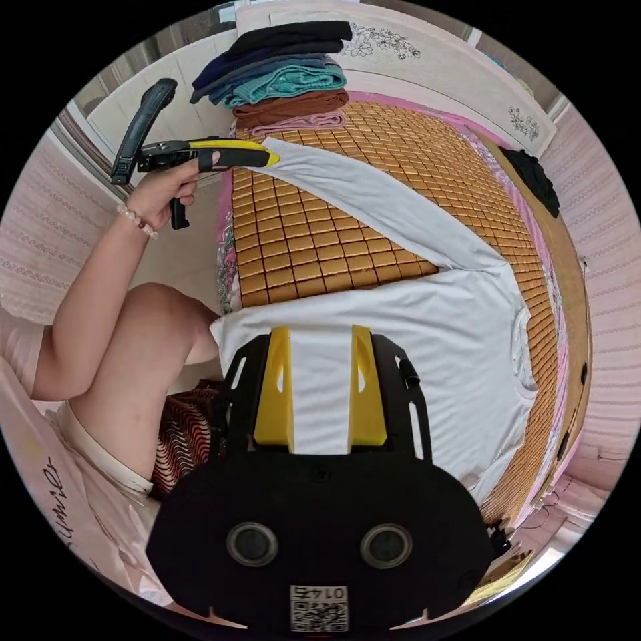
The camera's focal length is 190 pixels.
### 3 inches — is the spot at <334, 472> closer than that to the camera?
Yes

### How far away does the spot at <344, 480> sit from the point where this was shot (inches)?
1.6 inches

